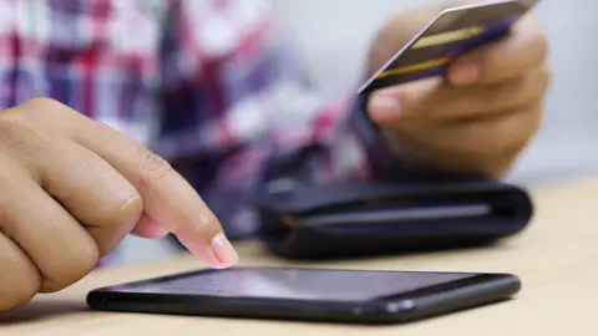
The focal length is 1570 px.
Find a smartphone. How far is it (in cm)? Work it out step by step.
Pixel: (308, 294)
Opposite edges: (87, 298), (517, 290)
Size in pixels = √((517 − 87)² + (298 − 290)²) = 430 px
Real size ≈ 14.3 cm
Depth = focal length × real size ÷ size in pixels = 1570 × 14.3 ÷ 430 = 52.2 cm
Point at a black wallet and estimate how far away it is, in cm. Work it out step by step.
Pixel: (389, 218)
Opposite edges: (262, 223), (531, 210)
Size in pixels = √((531 − 262)² + (223 − 210)²) = 269 px
Real size ≈ 12.0 cm
Depth = focal length × real size ÷ size in pixels = 1570 × 12.0 ÷ 269 = 70.0 cm
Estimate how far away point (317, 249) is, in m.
0.685
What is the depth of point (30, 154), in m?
0.544
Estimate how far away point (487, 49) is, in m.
0.723
